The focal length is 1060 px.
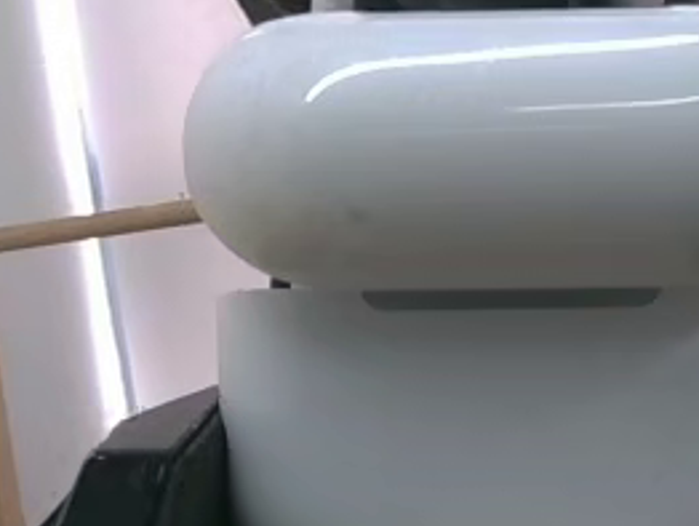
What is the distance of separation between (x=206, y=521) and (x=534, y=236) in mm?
35

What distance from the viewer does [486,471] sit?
8.6 cm

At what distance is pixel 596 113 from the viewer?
0.074 metres

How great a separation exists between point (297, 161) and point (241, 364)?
0.071 feet

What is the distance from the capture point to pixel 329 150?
3.01 inches

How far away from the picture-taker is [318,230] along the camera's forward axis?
0.258ft

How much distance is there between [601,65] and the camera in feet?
0.247

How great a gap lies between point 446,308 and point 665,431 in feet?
0.068

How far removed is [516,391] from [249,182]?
0.028 m

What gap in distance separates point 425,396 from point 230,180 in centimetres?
2.4

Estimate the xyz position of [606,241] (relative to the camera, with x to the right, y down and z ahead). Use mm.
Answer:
(19, -1, 77)

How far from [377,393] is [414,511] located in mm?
10

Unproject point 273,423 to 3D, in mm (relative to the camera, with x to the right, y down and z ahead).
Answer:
(-6, 14, 88)

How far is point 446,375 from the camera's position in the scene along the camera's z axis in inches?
3.40

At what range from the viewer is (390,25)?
8.1 centimetres

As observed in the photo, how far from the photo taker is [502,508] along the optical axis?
86mm

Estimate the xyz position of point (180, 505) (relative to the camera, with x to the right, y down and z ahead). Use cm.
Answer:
(-1.3, 1.8, 7.8)

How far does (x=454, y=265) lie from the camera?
0.080 m
